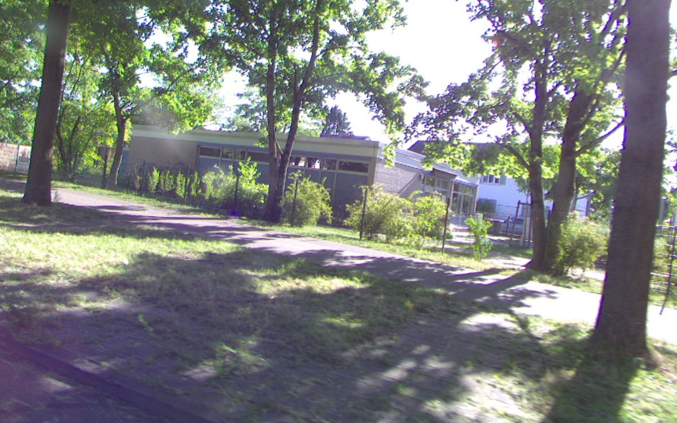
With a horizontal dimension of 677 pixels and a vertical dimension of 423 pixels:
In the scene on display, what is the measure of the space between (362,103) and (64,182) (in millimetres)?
15181

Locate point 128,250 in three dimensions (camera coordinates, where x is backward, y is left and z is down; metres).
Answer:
(-8.35, 3.40, 0.61)

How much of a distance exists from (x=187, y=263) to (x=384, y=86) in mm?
14347

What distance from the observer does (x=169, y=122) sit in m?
23.2

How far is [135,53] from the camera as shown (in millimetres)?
21395

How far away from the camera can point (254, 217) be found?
63.6 feet

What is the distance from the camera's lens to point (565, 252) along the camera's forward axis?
14303 millimetres

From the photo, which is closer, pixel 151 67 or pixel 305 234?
pixel 305 234

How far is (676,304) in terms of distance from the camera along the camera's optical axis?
11566 millimetres

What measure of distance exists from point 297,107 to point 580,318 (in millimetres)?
12589

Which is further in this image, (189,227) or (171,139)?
(171,139)

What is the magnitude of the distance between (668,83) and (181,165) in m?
24.3

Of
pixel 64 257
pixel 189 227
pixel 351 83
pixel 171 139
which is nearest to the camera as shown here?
pixel 64 257

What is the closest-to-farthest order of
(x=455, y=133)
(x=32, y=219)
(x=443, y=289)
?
(x=443, y=289) < (x=32, y=219) < (x=455, y=133)

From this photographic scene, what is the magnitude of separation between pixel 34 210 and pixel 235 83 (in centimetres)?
1183

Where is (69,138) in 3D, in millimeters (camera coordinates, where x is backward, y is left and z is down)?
(-24193, 12819, -3348)

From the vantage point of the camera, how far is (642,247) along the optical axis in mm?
6092

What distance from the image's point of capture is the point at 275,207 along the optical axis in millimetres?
18596

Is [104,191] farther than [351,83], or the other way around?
[104,191]

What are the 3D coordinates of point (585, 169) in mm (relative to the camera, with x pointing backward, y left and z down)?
(-14844, -6437, -1096)

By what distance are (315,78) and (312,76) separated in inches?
7.8

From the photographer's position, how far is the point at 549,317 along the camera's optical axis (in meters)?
8.46

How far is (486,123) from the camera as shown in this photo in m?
15.9
